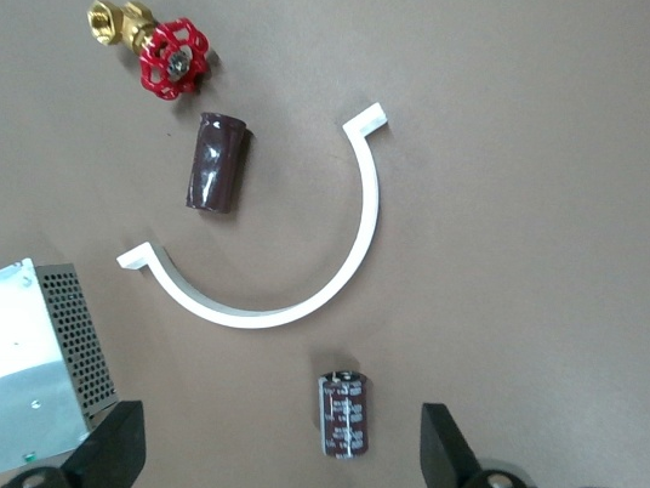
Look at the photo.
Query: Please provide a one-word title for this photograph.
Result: Components
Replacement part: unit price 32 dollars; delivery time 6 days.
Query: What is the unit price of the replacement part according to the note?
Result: 32 dollars
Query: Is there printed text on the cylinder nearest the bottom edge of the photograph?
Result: Yes, there is.
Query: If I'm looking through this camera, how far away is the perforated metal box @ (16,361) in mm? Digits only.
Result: 307
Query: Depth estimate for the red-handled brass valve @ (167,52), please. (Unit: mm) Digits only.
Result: 281
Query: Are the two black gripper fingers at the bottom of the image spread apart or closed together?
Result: Spread apart
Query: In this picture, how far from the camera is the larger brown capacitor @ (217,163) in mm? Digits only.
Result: 298
